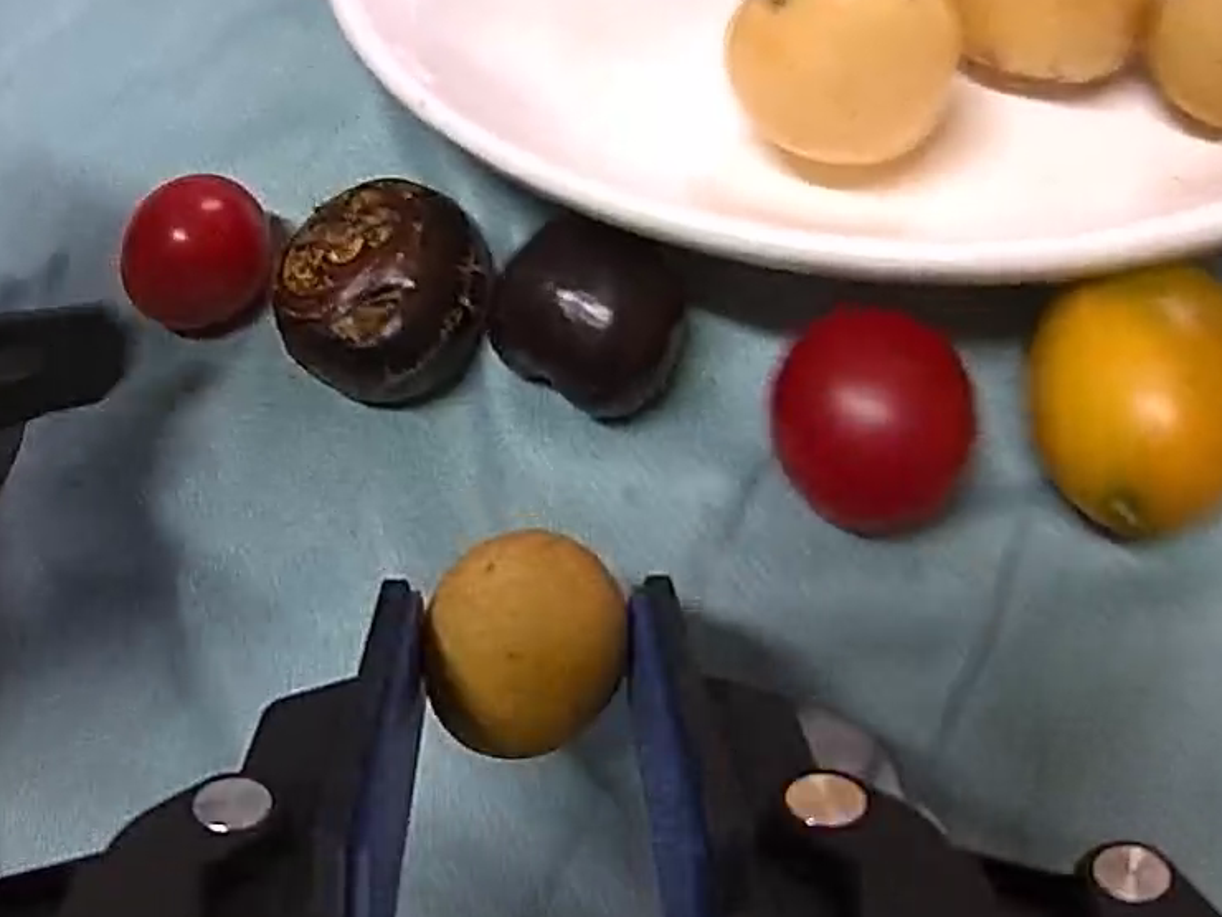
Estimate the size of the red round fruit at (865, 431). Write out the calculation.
Actual size ≈ 3.1 cm
Edges: (827, 519), (915, 321)
Size in the image = √((915 − 827)² + (519 − 321)²) = 217 px
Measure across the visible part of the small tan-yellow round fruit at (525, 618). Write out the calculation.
Actual size ≈ 2.6 cm
Edges: (525, 531), (525, 757)
Size in the image = 757 − 531 = 226 px
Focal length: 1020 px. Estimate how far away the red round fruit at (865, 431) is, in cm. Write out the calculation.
Distance = focal length × actual size ÷ size in the image = 1020 × 3.1 ÷ 217 = 14.6 cm
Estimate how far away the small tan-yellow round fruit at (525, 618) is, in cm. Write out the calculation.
Distance = focal length × actual size ÷ size in the image = 1020 × 2.6 ÷ 226 = 11.7 cm
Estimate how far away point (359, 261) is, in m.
0.173
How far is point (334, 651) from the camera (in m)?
0.162
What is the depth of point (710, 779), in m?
0.082
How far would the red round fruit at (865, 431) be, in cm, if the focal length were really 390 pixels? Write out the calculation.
Distance = focal length × actual size ÷ size in the image = 390 × 3.1 ÷ 217 = 5.6 cm
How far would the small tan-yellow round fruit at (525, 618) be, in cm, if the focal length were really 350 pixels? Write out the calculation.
Distance = focal length × actual size ÷ size in the image = 350 × 2.6 ÷ 226 = 4.0 cm
